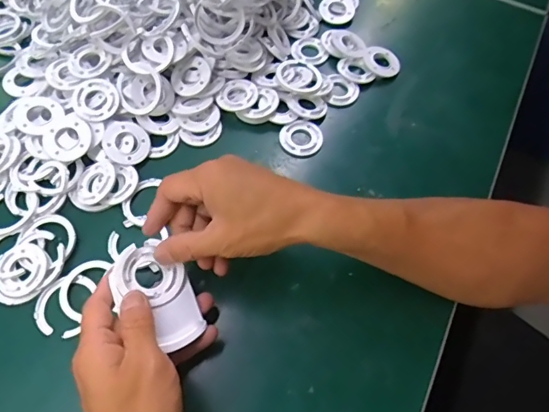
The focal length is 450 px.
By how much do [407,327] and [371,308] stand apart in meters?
0.031

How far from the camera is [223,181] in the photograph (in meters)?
0.317

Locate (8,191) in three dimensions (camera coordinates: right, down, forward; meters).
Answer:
(-0.249, -0.015, 0.420)

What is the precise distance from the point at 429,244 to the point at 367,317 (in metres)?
0.087

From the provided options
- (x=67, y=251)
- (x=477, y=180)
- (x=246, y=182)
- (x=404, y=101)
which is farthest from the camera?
(x=404, y=101)

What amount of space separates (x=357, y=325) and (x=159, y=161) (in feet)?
0.807

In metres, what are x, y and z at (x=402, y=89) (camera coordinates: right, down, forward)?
(0.146, -0.134, 0.506)

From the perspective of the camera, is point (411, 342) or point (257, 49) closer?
point (411, 342)

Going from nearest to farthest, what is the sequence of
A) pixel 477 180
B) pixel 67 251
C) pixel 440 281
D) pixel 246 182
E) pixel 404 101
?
1. pixel 246 182
2. pixel 440 281
3. pixel 67 251
4. pixel 477 180
5. pixel 404 101

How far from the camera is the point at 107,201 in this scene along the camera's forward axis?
0.423 metres

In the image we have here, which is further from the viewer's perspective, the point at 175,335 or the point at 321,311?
the point at 321,311

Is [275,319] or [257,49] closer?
[275,319]

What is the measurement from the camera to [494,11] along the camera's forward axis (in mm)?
560

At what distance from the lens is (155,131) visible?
453 millimetres

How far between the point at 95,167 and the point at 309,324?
249 millimetres

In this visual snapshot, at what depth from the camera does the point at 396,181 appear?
0.442 m

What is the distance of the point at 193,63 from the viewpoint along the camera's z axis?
1.517 ft

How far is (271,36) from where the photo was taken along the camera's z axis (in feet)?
1.627

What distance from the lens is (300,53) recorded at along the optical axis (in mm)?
518

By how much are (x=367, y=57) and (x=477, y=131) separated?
146 millimetres

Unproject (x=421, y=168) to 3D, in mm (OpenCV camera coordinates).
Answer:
(148, -39, 450)

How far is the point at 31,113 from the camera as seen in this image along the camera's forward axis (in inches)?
17.34

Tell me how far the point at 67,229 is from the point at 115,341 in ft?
0.462
